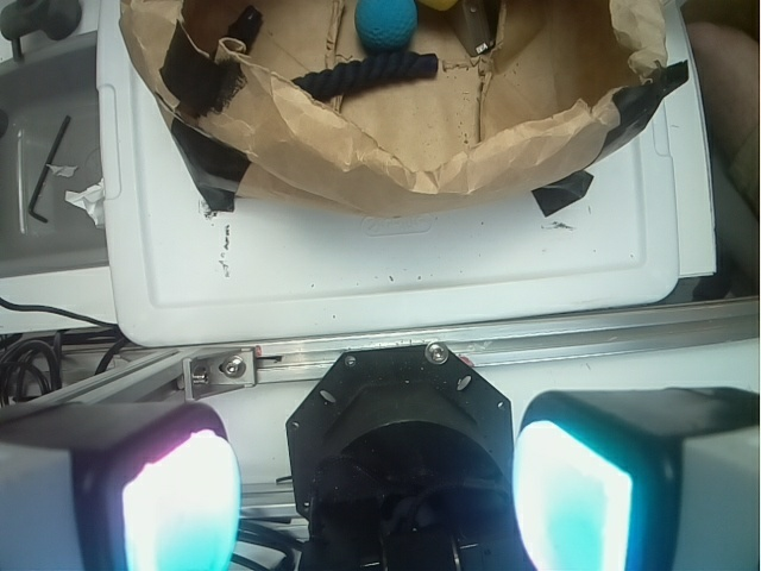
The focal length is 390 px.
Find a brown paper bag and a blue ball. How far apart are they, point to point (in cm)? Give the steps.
Brown paper bag: pixel (572, 82), depth ≈ 27.6 cm
Blue ball: pixel (384, 23), depth ≈ 24.6 cm
Gap across the image ≈ 14.2 cm
Depth gap = 27.6 - 24.6 = 3.0 cm
Straight-line distance = sqrt(gap across the image^2 + depth gap^2) = sqrt(14.2^2 + 3.0^2) = 14.5 cm
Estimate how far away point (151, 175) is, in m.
0.315
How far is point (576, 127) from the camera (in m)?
0.164
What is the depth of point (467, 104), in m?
0.284
